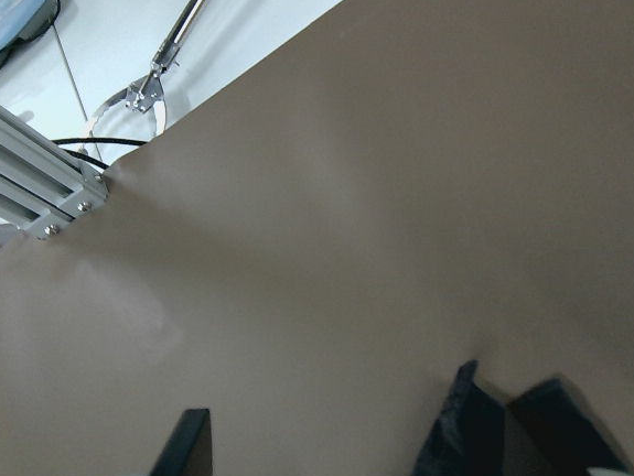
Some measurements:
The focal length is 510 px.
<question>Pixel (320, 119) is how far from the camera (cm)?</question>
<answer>34.8</answer>
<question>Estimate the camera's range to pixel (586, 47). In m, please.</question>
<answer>0.302</answer>
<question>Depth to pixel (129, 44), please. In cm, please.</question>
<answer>54.2</answer>
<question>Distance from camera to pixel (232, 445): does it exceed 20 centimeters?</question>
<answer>Yes.</answer>
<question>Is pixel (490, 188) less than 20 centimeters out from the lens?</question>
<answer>No.</answer>
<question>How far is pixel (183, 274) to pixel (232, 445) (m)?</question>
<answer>0.115</answer>
